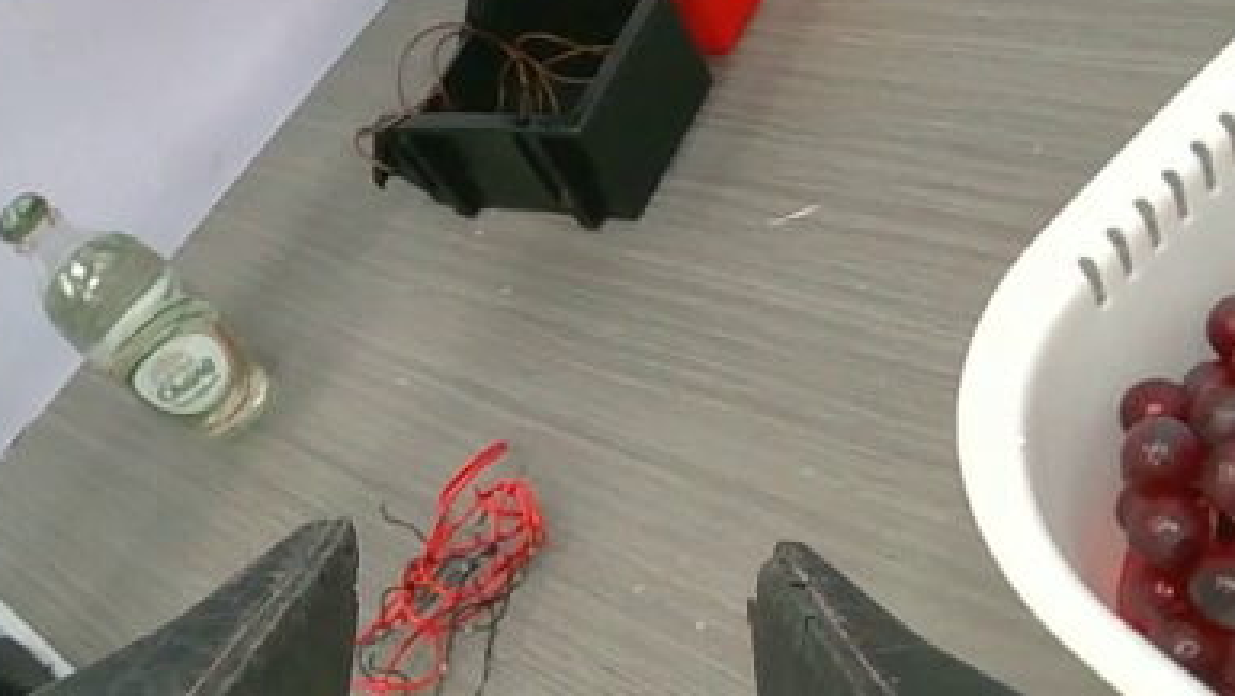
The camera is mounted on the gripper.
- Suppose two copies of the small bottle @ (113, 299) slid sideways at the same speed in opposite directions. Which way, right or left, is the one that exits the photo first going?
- Left.
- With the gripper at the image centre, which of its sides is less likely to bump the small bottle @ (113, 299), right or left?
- Right.
